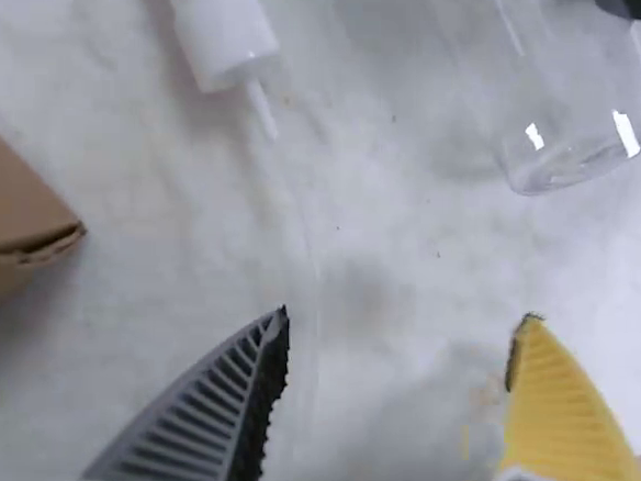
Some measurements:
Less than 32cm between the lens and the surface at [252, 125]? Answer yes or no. Yes
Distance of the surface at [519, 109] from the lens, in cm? 15.0cm
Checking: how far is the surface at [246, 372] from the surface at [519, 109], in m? 0.110m
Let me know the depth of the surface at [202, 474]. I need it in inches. 3.2in
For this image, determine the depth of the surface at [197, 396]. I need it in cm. 9.8cm
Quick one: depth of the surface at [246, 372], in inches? 4.3in
